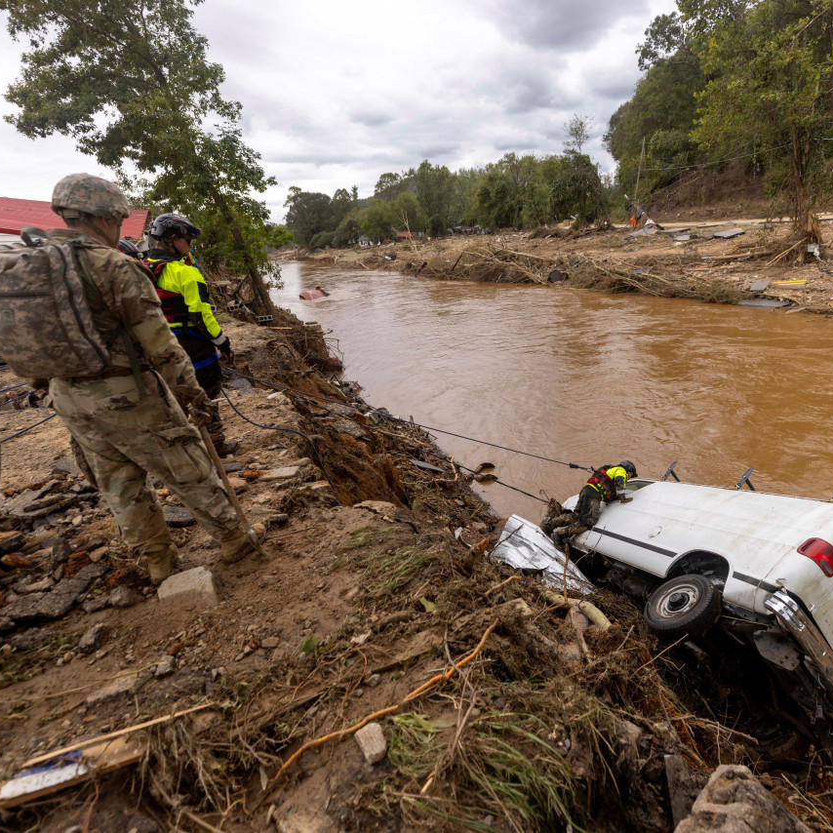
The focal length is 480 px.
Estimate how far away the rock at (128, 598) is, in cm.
262.1
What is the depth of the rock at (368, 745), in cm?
183.3
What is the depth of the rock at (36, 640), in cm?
235.4
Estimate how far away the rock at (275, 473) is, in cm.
415.6
